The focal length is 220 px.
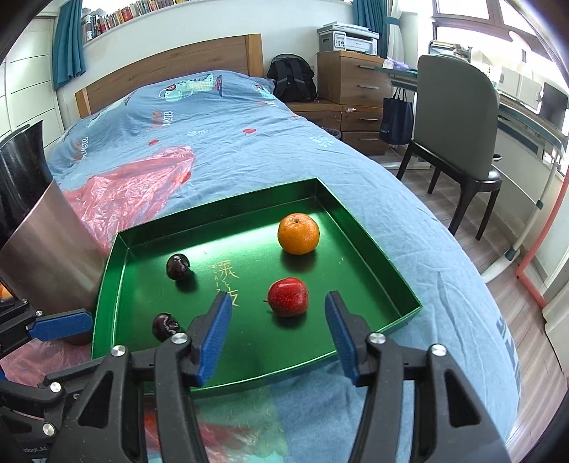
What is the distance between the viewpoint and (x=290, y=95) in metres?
1.31

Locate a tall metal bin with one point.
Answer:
[42,256]

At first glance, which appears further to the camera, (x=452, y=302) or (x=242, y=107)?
(x=242, y=107)

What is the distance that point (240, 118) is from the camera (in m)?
0.74

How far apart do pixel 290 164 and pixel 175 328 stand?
0.33m

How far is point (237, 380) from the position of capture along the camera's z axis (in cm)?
14.9

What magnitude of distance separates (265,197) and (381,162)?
5.112 ft

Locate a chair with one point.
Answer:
(458, 117)

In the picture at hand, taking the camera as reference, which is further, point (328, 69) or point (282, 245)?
point (328, 69)

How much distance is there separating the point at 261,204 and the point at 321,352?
0.665ft

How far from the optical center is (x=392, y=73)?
875 mm

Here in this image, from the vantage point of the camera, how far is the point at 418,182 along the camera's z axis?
1.32m

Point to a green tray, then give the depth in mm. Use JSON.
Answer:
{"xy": [398, 281], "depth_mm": 174}

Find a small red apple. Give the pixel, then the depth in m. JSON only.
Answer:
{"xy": [288, 296], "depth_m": 0.171}

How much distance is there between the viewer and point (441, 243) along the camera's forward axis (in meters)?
0.23

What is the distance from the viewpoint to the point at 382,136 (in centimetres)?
128.2

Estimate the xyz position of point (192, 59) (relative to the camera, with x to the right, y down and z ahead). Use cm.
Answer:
(-61.8, -130.4, 109.6)

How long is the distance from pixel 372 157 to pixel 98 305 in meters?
1.83

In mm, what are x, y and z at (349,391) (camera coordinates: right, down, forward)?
(56, 119, 134)

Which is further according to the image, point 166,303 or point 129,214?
point 129,214

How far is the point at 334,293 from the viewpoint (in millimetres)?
113

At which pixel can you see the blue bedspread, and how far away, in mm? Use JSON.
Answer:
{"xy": [230, 142], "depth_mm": 529}
